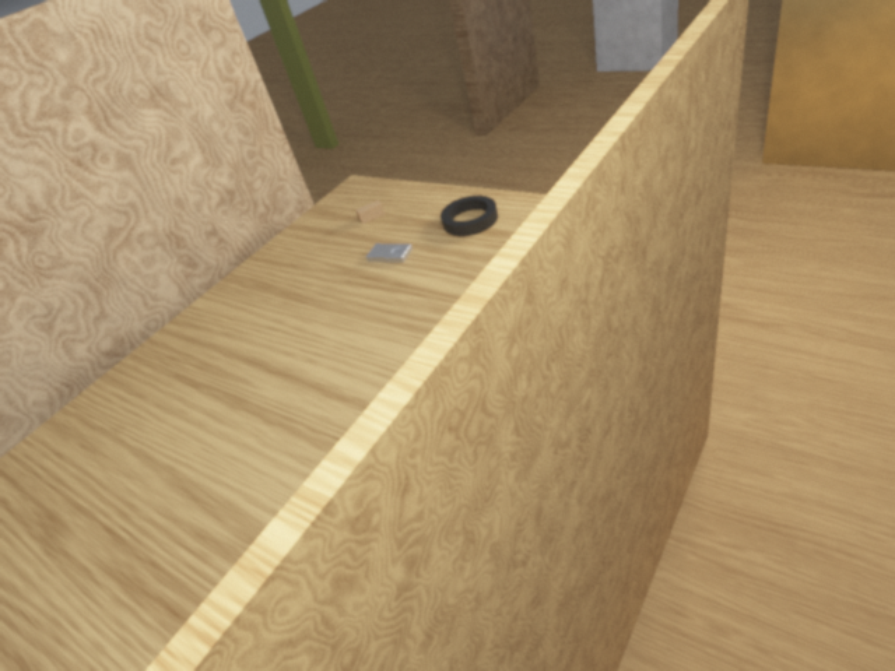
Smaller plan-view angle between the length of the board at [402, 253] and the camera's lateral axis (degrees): 21°
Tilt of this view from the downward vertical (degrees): 50°
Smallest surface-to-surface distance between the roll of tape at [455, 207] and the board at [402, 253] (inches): 2.9 inches
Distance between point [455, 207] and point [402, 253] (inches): 6.1 inches
